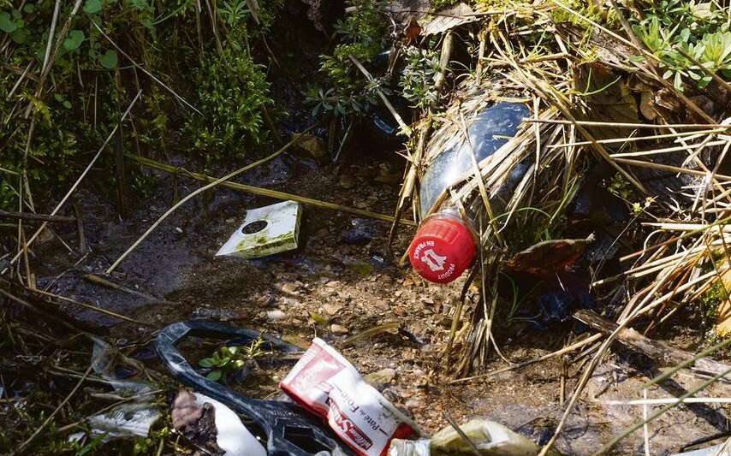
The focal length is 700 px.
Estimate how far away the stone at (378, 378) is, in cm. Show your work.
Endpoints: (364, 380), (395, 370)
True size ≈ 10.8 cm
Size in pixels = √((395 − 364)² + (380 − 370)²) = 33 px
Depth = focal length × true size / size in pixels = 700 × 10.8 / 33 = 229.1 cm
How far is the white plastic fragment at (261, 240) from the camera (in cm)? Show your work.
Endpoints: (215, 254), (299, 234)
True size ≈ 34.0 cm
Size in pixels = √((299 − 215)² + (254 − 234)²) = 86 px
Depth = focal length × true size / size in pixels = 700 × 34.0 / 86 = 276.7 cm
